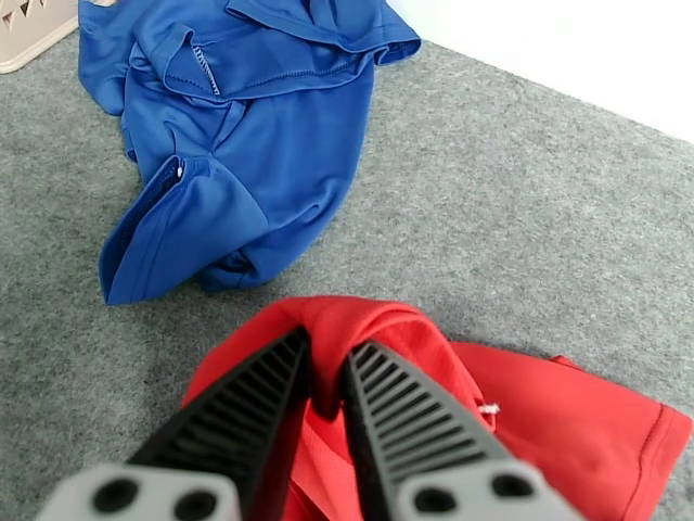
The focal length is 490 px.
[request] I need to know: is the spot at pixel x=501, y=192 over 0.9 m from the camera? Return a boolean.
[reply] false
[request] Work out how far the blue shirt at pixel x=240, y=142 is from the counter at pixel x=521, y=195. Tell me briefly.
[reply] They're about 0.210 m apart.
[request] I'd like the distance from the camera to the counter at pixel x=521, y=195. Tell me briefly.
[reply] It's roughly 0.371 m from the lens.
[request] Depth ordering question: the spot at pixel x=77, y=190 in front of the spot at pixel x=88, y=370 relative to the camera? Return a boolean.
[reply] false
